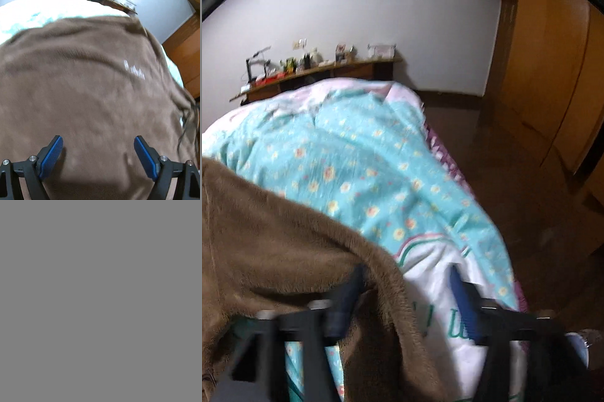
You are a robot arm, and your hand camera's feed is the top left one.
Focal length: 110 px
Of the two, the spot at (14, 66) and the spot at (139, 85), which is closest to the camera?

The spot at (14, 66)

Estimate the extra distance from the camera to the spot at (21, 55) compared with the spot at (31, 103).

2.1 centimeters

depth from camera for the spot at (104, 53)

20.1 centimeters

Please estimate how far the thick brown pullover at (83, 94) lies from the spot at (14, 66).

15.2 centimeters

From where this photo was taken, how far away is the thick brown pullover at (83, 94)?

16.8 centimeters

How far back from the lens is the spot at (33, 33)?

17.5 centimeters

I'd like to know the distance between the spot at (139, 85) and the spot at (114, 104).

7.8 centimeters

